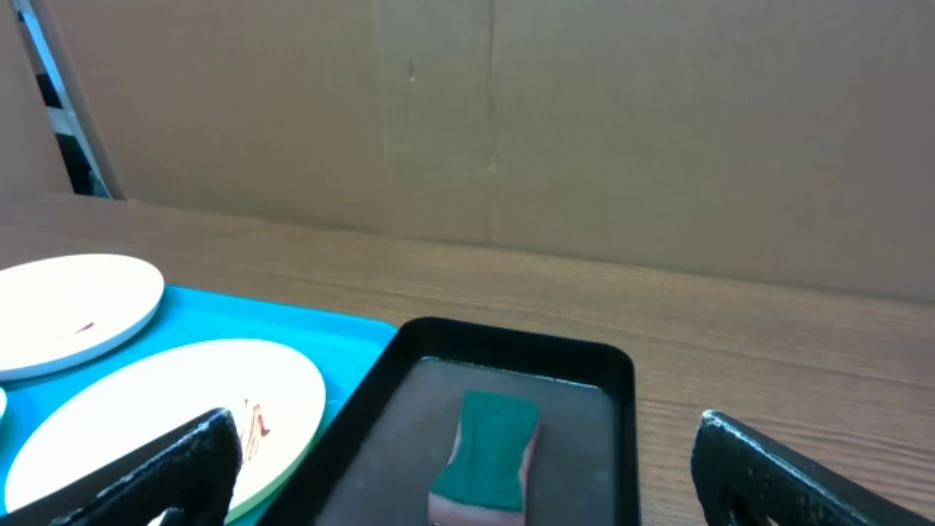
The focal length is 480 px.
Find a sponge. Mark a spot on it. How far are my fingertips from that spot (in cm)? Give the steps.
Where the fingertips would meet: pixel (462, 435), depth: about 9.5 cm
Sponge: pixel (478, 488), depth: about 26.9 cm
Ahead = object depth - fingertip depth = 26.9 - 9.5 = 17.4 cm
Right of the fingertips: about 0.9 cm
Down from the fingertips: about 9.5 cm
Distance = sqrt(ahead^2 + right^2 + down^2) = sqrt(17.4^2 + 0.9^2 + 9.5^2) = 19.8 cm
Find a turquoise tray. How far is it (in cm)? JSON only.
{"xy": [342, 341], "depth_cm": 44.4}
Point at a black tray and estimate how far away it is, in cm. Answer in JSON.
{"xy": [361, 479], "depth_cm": 30.4}
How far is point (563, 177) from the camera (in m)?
0.578
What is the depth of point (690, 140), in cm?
51.4
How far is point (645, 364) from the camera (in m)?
0.417
